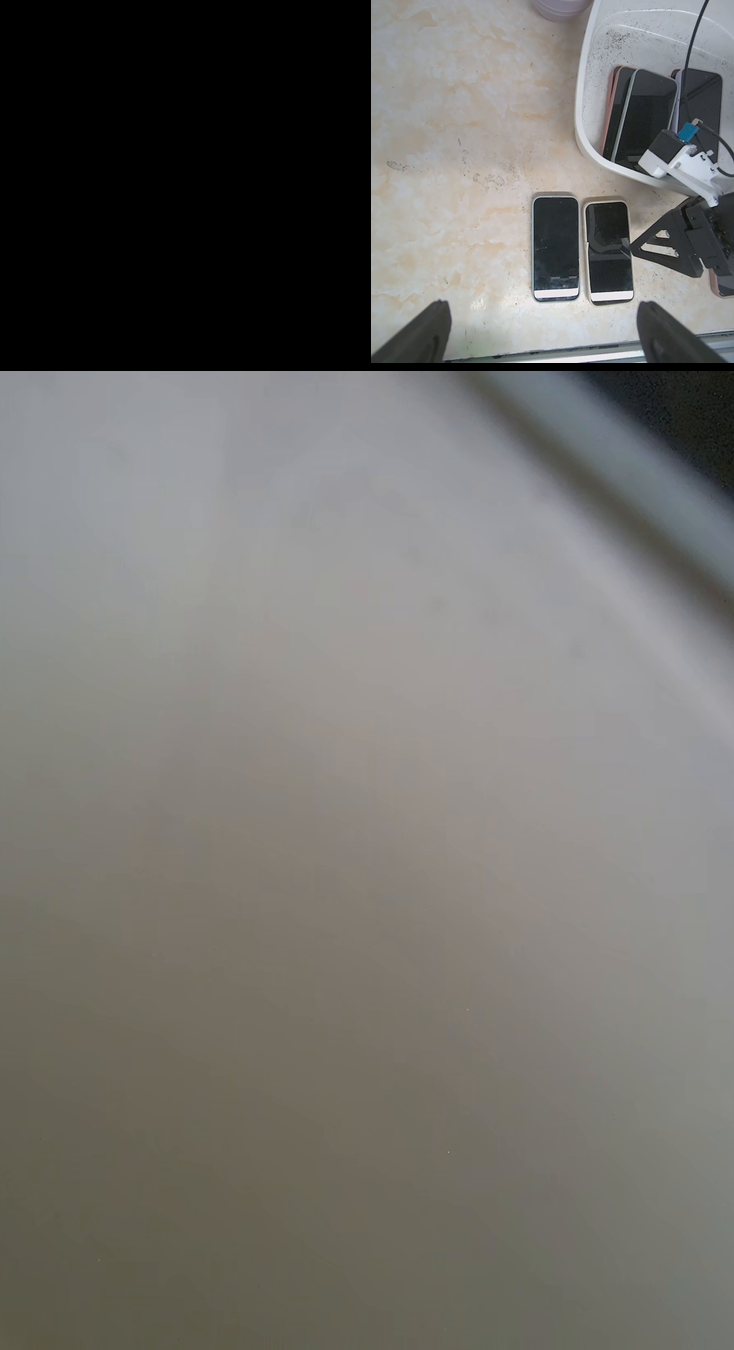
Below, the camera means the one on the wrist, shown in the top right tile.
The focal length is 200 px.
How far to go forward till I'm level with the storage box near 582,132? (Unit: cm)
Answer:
About 19 centimeters
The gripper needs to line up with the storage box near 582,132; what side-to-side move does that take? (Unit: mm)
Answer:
Right by 56 millimeters
